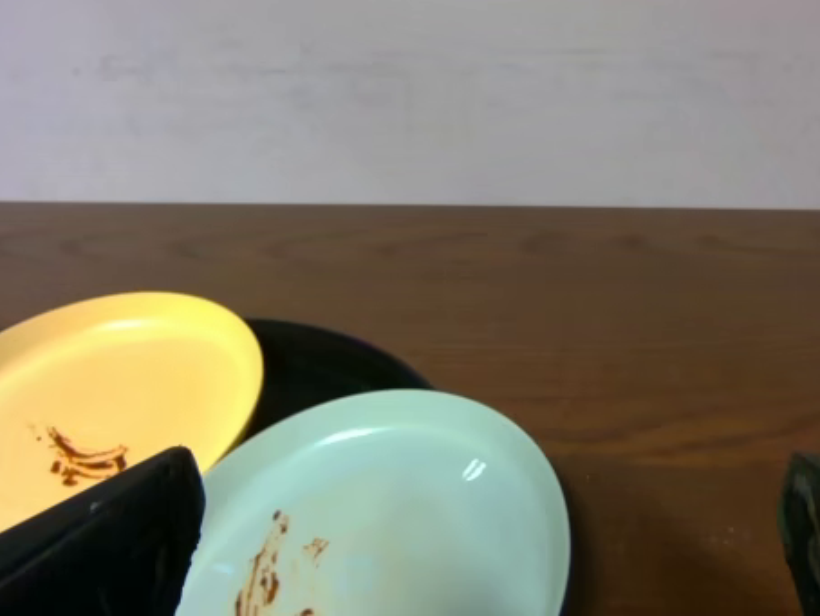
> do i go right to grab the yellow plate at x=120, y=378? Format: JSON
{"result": false}
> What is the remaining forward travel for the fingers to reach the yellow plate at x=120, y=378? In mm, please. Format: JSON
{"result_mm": 208}
